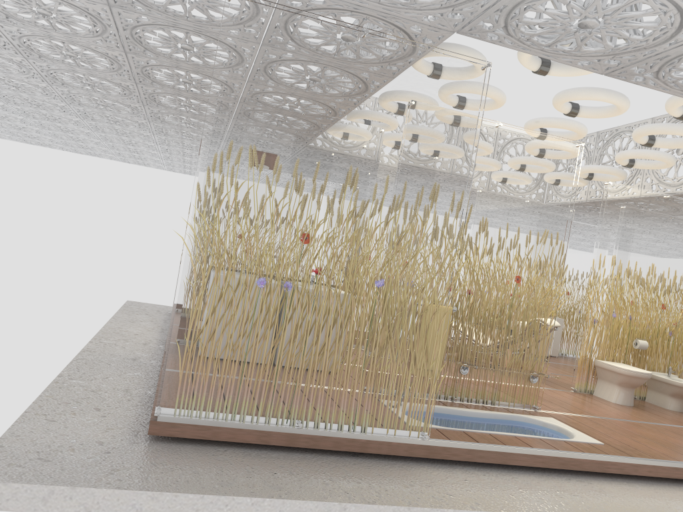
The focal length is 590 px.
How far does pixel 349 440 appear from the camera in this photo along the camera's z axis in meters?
3.88

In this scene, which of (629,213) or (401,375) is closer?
(401,375)

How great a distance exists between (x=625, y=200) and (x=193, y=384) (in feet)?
19.4

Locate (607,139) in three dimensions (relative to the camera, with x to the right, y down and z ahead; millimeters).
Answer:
(4428, -1934, 9830)

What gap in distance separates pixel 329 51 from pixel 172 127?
647cm

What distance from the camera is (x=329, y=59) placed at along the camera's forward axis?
374cm

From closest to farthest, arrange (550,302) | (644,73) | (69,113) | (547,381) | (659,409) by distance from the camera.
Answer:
(644,73) → (550,302) → (659,409) → (547,381) → (69,113)

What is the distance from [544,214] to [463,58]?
2.16m

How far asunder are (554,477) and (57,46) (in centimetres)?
608

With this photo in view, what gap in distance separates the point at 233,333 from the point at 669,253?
242 inches

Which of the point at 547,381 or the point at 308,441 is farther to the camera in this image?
the point at 547,381

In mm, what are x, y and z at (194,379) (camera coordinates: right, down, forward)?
(-894, 748, 3597)

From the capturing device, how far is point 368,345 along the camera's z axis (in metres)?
3.87

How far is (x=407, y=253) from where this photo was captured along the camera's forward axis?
3916mm

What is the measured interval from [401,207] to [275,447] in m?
1.77

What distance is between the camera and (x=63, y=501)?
2.80 metres

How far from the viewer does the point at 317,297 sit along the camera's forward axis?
149 inches

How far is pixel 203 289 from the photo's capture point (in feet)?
11.8

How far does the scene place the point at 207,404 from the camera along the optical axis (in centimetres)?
362

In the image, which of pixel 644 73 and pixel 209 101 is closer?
pixel 209 101

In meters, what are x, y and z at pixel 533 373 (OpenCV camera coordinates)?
(1.74, 1.07, 5.35)

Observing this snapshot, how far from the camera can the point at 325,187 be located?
12.3ft

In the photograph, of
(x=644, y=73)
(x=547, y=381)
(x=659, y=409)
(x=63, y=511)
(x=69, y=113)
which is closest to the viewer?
(x=63, y=511)
